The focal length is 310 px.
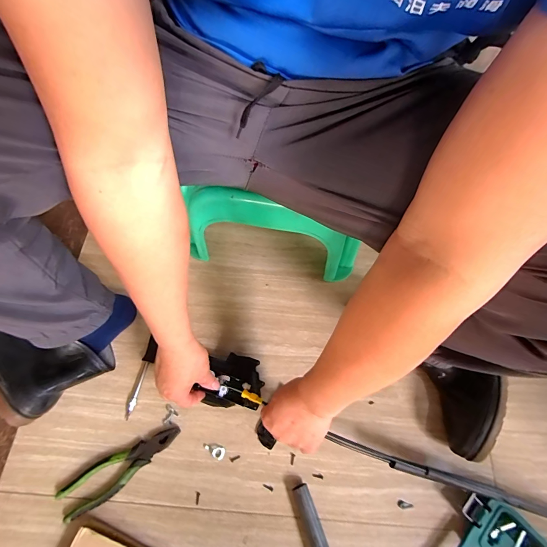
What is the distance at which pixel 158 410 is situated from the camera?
20.99 inches

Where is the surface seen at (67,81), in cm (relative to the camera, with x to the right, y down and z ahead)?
(-13.2, -12.2, 19.5)

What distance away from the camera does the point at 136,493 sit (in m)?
0.485

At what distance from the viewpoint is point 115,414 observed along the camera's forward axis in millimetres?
532

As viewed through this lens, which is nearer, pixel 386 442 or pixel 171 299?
pixel 171 299

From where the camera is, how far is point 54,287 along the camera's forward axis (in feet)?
1.328

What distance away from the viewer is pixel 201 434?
519mm

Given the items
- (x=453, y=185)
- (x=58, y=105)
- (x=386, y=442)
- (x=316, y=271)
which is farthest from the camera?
(x=316, y=271)

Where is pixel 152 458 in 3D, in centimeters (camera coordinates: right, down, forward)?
(-19.8, 30.2, 50.0)

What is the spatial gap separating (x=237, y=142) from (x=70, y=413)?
21.26 inches

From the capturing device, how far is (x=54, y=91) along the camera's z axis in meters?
0.204

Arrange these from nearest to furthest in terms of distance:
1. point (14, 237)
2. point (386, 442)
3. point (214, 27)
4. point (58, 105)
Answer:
point (58, 105)
point (214, 27)
point (14, 237)
point (386, 442)

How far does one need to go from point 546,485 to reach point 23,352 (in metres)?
0.885

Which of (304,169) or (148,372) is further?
(148,372)

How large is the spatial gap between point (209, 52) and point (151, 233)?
16.9cm

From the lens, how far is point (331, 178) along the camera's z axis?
30.6cm

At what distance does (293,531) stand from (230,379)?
247 millimetres

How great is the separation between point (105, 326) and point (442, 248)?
20.33 inches

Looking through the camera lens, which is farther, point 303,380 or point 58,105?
point 303,380

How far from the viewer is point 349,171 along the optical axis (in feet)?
0.979

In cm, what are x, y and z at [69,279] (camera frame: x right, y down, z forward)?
(-28.6, 0.8, 42.9)

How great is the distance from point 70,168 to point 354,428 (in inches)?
21.13

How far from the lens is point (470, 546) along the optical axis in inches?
17.72
